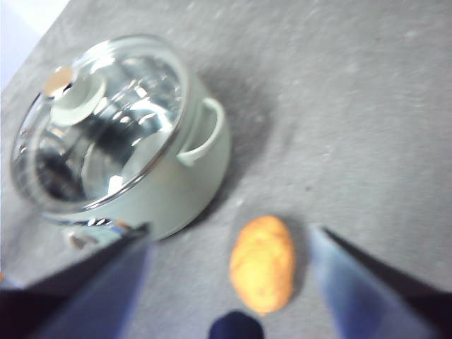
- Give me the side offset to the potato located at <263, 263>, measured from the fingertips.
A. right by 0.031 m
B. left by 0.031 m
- A
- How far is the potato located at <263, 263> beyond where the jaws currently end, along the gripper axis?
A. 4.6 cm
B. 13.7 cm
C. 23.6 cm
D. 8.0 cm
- B
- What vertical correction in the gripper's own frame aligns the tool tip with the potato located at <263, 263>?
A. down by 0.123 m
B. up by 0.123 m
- A
